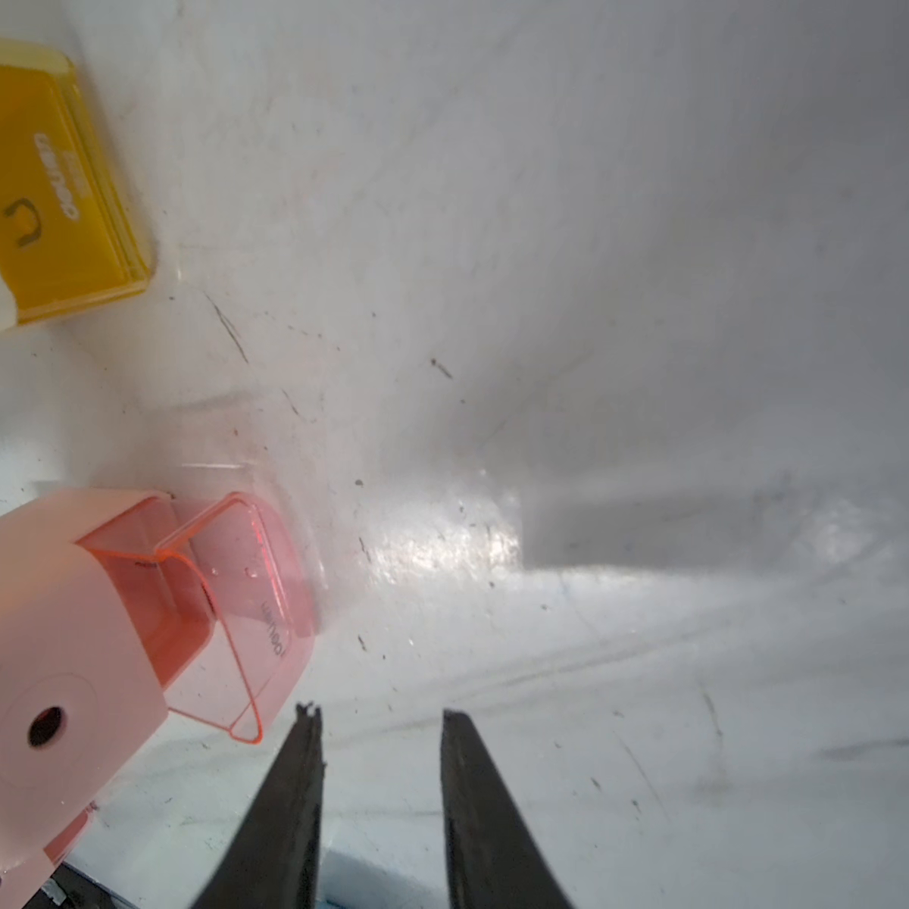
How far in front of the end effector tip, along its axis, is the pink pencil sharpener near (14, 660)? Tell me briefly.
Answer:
1.6 centimetres.
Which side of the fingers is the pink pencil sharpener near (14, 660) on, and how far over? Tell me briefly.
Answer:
8.0 centimetres left or so.
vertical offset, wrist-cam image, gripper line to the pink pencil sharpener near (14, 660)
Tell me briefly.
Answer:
Looks like 0.2 centimetres up.
